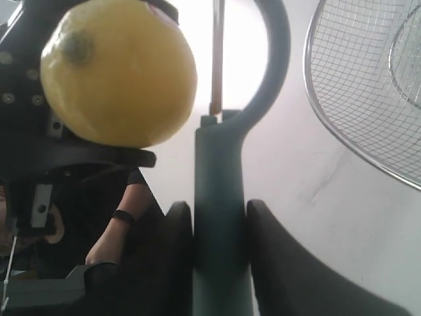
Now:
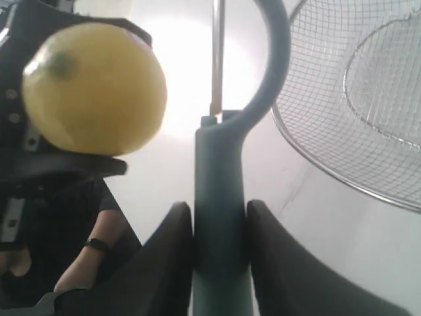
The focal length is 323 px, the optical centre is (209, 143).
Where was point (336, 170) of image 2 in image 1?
[377, 158]
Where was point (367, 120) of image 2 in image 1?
[415, 102]
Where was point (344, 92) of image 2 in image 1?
[389, 69]
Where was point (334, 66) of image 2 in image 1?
[379, 39]
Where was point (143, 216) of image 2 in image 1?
[171, 194]
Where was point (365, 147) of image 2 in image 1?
[411, 132]
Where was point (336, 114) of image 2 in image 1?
[379, 94]
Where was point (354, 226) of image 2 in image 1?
[394, 219]
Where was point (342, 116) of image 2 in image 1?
[386, 96]
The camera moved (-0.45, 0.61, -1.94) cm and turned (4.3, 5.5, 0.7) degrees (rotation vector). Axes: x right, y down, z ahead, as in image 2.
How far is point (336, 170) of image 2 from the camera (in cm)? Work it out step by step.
Same point in image 1: (377, 158)
Lens distortion: small
Corrected for the turn = (377, 158) rotated by (-4.3, -5.5, -0.7) degrees = (341, 179)
Parallax in y = 179 - 170 = 9 px, too small to triangulate
Estimated depth: about 26.1 cm
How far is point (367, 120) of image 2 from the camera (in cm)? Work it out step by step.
Same point in image 1: (415, 102)
Lens distortion: small
Corrected for the turn = (415, 102) rotated by (-4.3, -5.5, -0.7) degrees = (372, 126)
Parallax in y = 126 - 120 = 6 px, too small to triangulate
Estimated depth: about 30.6 cm
